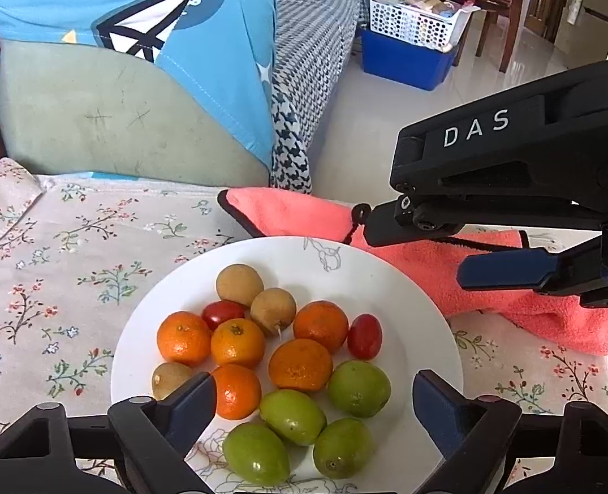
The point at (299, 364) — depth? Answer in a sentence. The range from the camera to the point at (299, 364) is 8.4 inches.
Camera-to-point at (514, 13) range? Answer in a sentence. In camera coordinates, the point at (514, 13) has a depth of 72.0 inches.
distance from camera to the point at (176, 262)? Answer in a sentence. In camera coordinates, the point at (176, 262) has a depth of 12.4 inches.
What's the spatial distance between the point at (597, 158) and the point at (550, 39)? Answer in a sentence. The Euclidean distance from the point at (597, 158) to the point at (550, 39) measures 180.7 inches.
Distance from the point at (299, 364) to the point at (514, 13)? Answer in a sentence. Between the point at (514, 13) and the point at (299, 364), the distance is 93.7 inches.
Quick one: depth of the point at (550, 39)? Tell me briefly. The point at (550, 39) is at a depth of 132.8 inches.
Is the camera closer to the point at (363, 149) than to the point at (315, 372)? no
